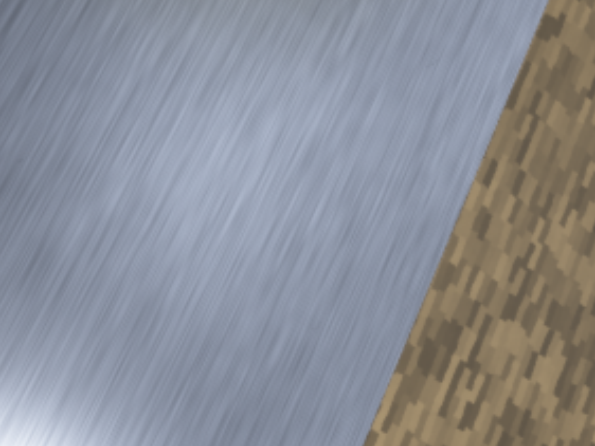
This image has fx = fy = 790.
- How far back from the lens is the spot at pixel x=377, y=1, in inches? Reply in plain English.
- Seen from the camera, the spot at pixel x=377, y=1 lies at a depth of 22.5 inches.
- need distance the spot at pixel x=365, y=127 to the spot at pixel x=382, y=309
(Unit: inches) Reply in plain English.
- Measured in 3D, the distance from the spot at pixel x=365, y=127 to the spot at pixel x=382, y=309 is 4.9 inches.
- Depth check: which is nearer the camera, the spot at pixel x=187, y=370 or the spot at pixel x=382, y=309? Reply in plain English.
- Depth-wise, of the spot at pixel x=187, y=370 and the spot at pixel x=382, y=309, the nearer is the spot at pixel x=187, y=370.
